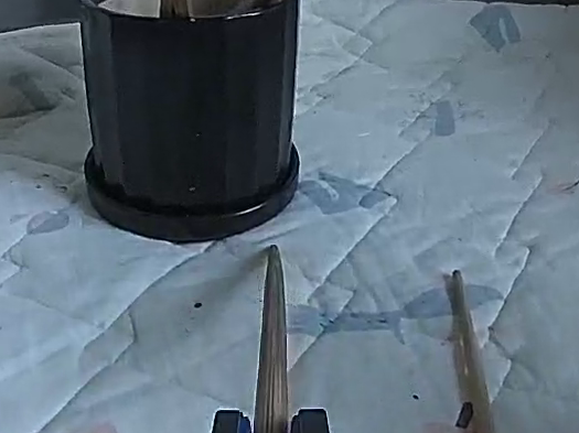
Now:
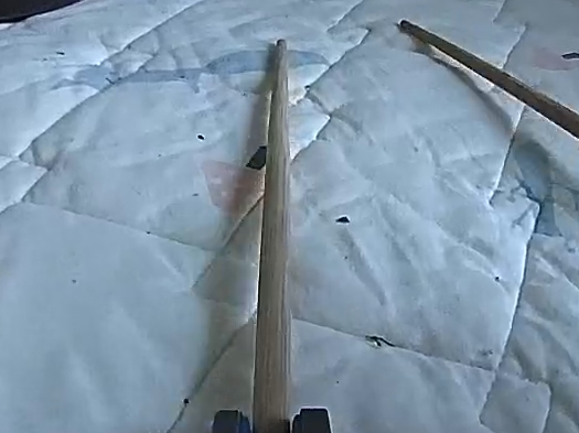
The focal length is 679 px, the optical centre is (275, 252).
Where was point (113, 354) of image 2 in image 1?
out of view
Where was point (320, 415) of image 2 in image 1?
on the gripper
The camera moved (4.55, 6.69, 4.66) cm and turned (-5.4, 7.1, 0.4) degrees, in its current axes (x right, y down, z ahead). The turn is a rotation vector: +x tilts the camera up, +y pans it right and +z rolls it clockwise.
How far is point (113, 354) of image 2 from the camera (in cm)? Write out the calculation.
Match in image 1: out of view, so can't triangulate
Depth by eye: about 14.9 cm
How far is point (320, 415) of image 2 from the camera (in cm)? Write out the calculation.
Match in image 1: it moves with the camera, so can't triangulate
Depth by eye: about 12.2 cm
